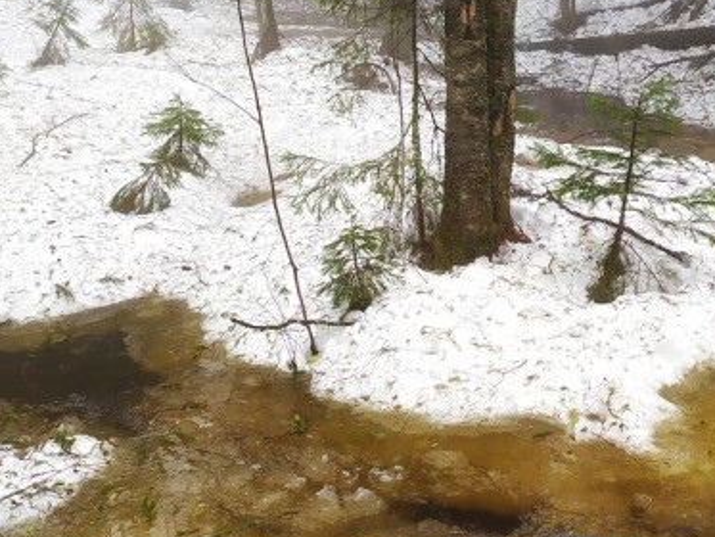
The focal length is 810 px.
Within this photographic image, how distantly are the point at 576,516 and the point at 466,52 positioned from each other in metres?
4.00

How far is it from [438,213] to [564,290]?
155 cm

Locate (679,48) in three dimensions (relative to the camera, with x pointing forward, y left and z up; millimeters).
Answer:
(16544, -7033, 4799)

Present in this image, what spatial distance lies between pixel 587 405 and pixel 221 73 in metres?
13.2

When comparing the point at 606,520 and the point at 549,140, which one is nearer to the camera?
the point at 606,520

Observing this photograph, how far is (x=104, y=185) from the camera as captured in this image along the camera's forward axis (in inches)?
434

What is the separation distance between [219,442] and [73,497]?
0.99m

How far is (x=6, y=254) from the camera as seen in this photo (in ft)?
31.2

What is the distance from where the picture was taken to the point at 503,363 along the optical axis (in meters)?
6.68

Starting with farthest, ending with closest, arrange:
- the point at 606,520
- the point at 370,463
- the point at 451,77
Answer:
the point at 451,77, the point at 370,463, the point at 606,520

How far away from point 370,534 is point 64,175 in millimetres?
7625

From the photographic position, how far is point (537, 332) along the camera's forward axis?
6.85 m

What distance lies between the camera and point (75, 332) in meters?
8.53

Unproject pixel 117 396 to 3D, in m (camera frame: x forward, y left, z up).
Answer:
(7.30, 1.88, -1.00)

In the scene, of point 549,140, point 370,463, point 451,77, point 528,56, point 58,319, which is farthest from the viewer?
point 528,56

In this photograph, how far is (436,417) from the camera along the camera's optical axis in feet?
21.1

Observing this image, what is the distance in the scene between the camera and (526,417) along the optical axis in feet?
20.4

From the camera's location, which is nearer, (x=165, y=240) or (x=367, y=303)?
(x=367, y=303)

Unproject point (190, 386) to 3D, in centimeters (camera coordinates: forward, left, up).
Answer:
(732, 132, -95)

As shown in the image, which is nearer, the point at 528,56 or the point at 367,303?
the point at 367,303

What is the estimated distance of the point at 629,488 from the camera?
5.33 meters

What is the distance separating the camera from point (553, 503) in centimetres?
529

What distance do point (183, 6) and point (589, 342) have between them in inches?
824
